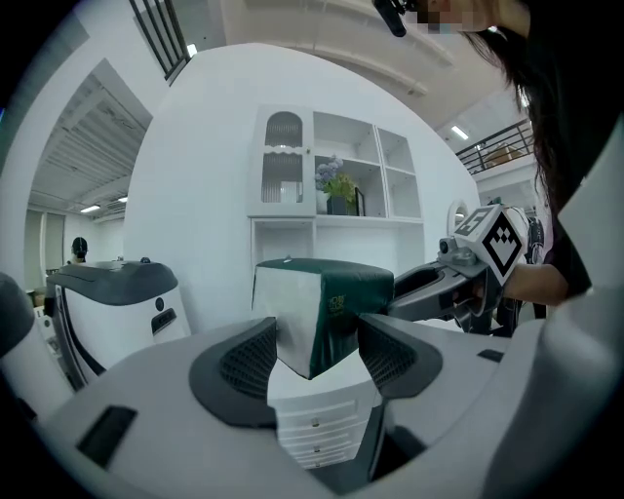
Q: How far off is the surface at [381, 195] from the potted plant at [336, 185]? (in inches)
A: around 11 inches
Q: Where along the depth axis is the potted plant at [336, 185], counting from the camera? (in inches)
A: around 28 inches
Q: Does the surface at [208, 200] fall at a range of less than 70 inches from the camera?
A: yep
